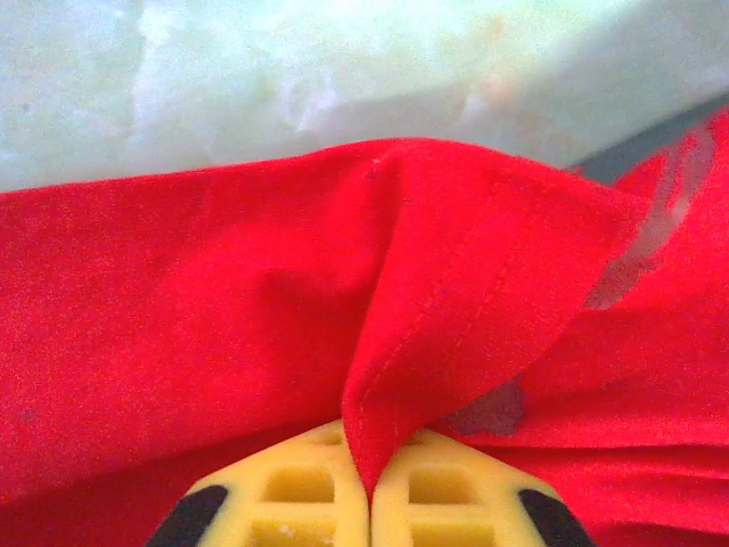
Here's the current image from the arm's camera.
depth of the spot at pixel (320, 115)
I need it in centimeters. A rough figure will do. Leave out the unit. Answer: 9
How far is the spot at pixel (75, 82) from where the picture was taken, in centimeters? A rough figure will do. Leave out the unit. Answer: 9
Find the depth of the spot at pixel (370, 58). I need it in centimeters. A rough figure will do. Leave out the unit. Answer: 9
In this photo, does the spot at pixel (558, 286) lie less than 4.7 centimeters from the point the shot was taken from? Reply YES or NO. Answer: NO.
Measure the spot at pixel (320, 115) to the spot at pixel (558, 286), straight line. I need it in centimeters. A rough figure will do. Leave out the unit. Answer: 6
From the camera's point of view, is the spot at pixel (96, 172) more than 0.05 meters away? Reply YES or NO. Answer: YES.
